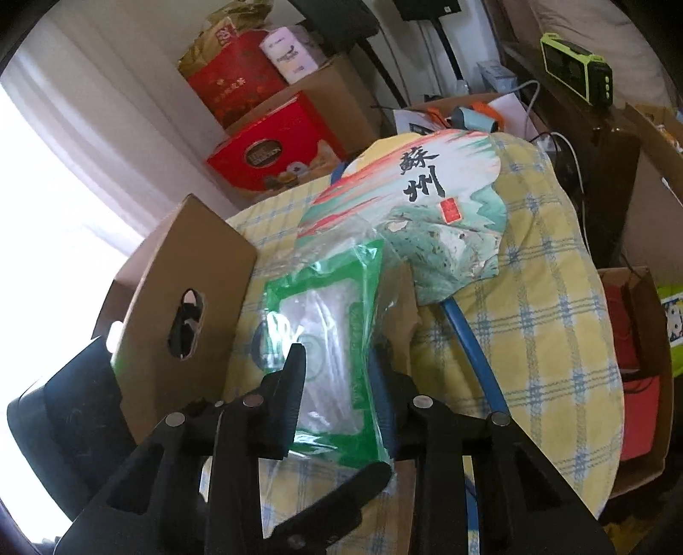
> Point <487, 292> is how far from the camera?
Approx. 0.152 m
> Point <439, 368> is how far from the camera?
Approx. 0.145 m
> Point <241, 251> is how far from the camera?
Approx. 0.286 m
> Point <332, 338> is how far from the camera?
Approx. 0.155 m
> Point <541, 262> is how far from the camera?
Approx. 0.137 m
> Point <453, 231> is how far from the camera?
Approx. 0.142 m
